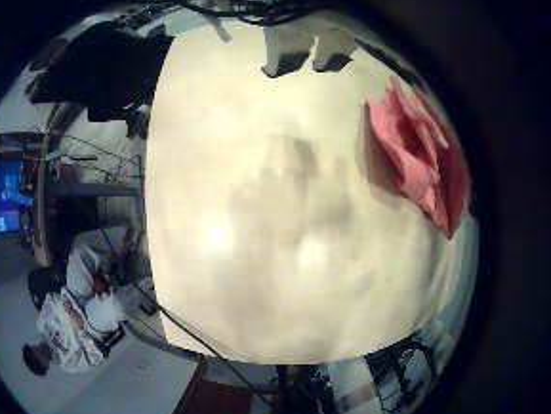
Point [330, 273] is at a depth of 7.4 inches.
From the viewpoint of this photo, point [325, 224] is 7.5 inches away.
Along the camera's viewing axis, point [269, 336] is 7.0 inches out.
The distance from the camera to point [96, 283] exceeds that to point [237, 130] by 3.5 inches.
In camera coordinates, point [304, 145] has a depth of 7.5 inches.
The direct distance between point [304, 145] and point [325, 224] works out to 4.0 inches.
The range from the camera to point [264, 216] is 7.1 inches.
